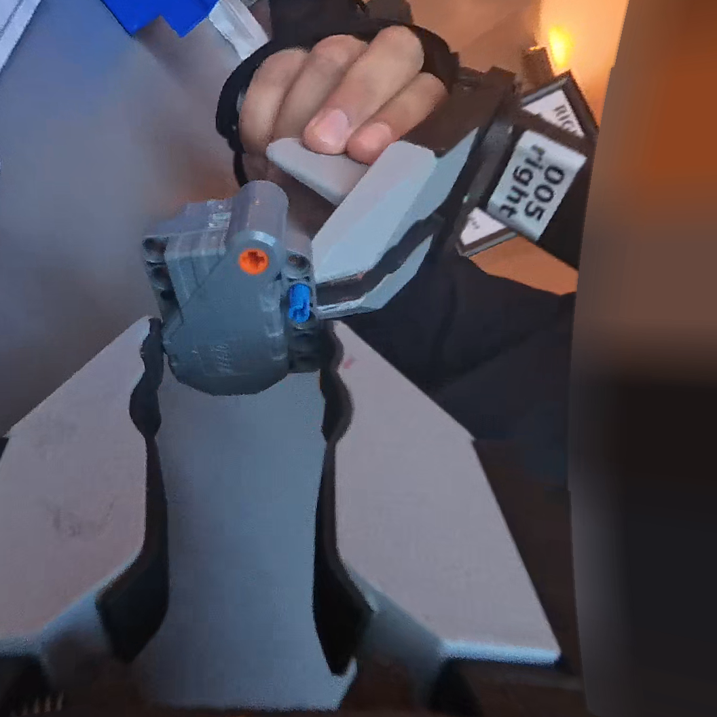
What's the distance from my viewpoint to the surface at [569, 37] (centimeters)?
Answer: 532.7 centimeters.
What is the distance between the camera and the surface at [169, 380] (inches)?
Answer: 8.2 inches.
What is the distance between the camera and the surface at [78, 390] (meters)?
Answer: 0.095 meters.
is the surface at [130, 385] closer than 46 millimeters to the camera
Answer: No.
